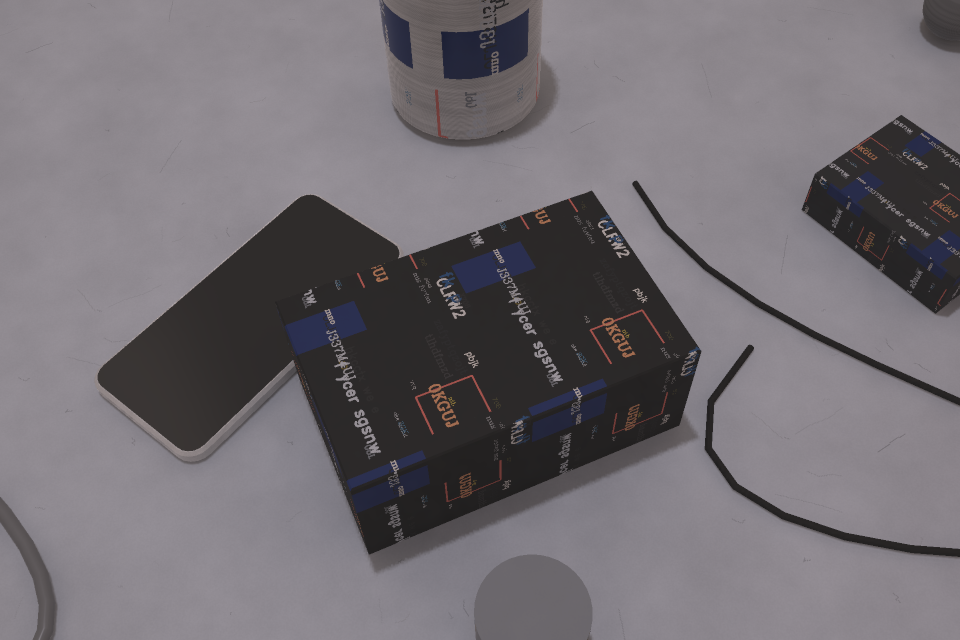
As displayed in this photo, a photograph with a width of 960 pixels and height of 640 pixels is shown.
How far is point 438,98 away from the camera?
545 millimetres

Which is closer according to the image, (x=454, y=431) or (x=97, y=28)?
(x=454, y=431)

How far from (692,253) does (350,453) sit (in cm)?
22.5

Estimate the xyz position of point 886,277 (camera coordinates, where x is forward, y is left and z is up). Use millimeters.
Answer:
(514, -209, 22)

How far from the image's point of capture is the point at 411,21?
509mm

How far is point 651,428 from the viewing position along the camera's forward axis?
45.5 cm

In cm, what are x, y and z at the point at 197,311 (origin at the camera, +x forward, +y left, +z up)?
(50.0, 14.1, 0.4)

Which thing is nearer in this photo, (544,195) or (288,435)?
(288,435)

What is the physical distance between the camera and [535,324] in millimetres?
422

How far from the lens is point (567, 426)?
41.6 cm

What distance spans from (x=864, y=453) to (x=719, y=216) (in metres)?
0.150

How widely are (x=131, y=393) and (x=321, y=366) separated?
117 millimetres

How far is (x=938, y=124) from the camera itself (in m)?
0.576

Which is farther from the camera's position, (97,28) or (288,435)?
(97,28)

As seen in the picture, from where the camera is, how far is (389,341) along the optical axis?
0.419 meters

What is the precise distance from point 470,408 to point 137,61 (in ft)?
1.182

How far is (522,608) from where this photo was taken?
1.245ft

